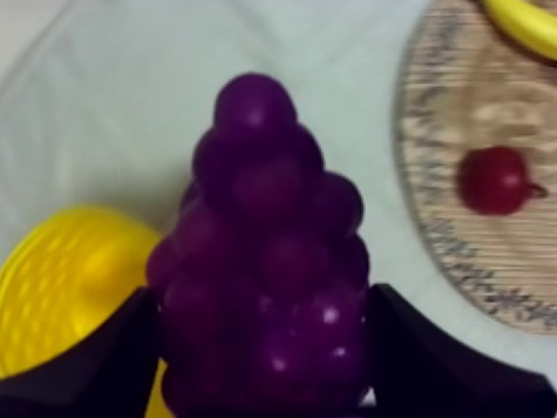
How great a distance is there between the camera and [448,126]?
1.068ft

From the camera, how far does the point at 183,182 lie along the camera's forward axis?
0.369 metres

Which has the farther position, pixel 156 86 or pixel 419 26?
pixel 156 86

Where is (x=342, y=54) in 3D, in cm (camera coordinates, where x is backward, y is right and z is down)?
(-34.0, 5.2, -12.1)

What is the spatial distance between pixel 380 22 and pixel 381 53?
0.084 ft

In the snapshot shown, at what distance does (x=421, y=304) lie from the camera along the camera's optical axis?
0.348m

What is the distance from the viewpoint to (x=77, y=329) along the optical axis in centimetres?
38.7

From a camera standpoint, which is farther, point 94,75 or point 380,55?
point 94,75

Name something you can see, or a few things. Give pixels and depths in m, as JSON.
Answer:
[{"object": "basket", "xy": [51, 283], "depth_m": 0.350}]

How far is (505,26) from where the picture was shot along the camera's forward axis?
294mm

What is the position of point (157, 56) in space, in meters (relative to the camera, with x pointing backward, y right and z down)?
(-0.363, -0.102, -0.130)

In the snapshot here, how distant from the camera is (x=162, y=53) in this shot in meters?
0.362

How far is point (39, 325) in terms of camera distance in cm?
35.0

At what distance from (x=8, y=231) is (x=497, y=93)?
1.540 ft

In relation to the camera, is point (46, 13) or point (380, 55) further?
point (46, 13)

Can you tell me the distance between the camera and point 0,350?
305 mm

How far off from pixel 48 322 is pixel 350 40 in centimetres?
35.2

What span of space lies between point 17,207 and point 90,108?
0.130 metres
